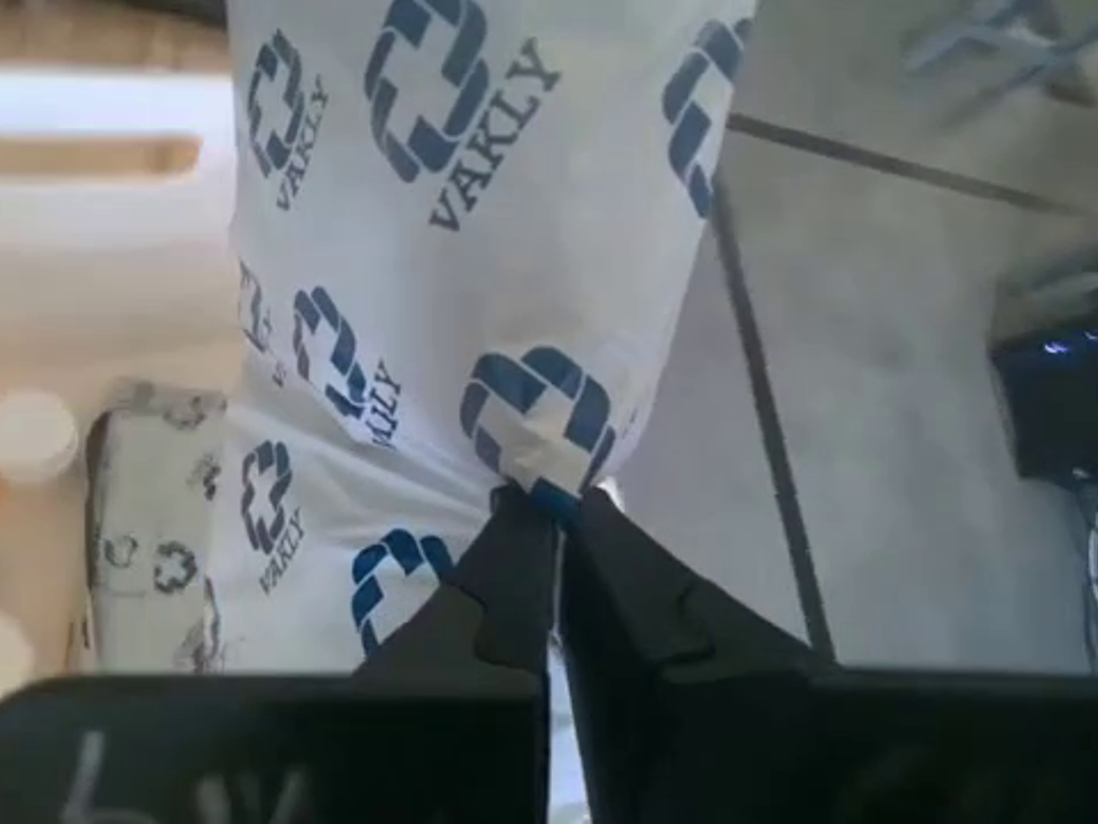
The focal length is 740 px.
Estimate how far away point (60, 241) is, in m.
0.30
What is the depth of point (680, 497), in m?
1.73
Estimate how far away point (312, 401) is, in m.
0.13
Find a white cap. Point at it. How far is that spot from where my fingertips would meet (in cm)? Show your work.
Where the fingertips would meet: at (532, 538), depth: about 10.9 cm
White cap: at (30, 424), depth: about 35.0 cm
Ahead = object depth - fingertip depth = 35.0 - 10.9 = 24.1 cm
Right of the fingertips: about -21.5 cm
Down from the fingertips: about -1.3 cm
Straight-line distance = sqrt(ahead^2 + right^2 + down^2) = sqrt(24.1^2 + (-21.5)^2 + (-1.3)^2) = 32.3 cm
